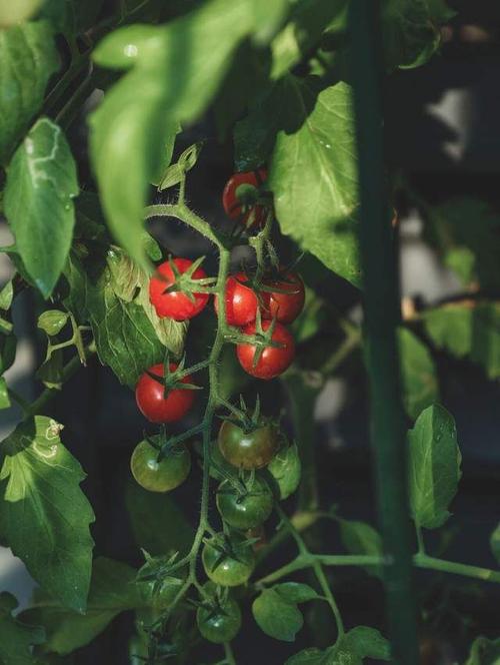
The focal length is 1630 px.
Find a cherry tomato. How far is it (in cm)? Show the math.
Location: (175, 298)
Endpoints: (165, 261), (184, 320)
Apparent size = √((184 - 165)² + (320 - 261)²) = 62 px
Actual size ≈ 2.5 cm
Depth = focal length × actual size / apparent size = 1630 × 2.5 / 62 = 65.7 cm
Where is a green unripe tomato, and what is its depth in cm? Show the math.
Location: (219, 618)
Endpoints: (212, 582), (222, 642)
Apparent size = √((222 - 212)² + (642 - 582)²) = 61 px
Actual size ≈ 2.5 cm
Depth = focal length × actual size / apparent size = 1630 × 2.5 / 61 = 66.8 cm
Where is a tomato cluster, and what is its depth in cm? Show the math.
Location: (255, 356)
Endpoints: (207, 628), (239, 173)
Apparent size = √((239 - 207)² + (628 - 173)²) = 456 px
Actual size ≈ 18.8 cm
Depth = focal length × actual size / apparent size = 1630 × 18.8 / 456 = 67.2 cm
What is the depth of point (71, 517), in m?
0.681
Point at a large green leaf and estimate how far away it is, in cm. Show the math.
Location: (319, 175)
Endpoints: (309, 81), (333, 271)
Apparent size = √((333 - 309)² + (271 - 81)²) = 192 px
Actual size ≈ 7.6 cm
Depth = focal length × actual size / apparent size = 1630 × 7.6 / 192 = 64.5 cm
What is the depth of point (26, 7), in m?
0.576
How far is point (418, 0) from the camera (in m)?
0.653
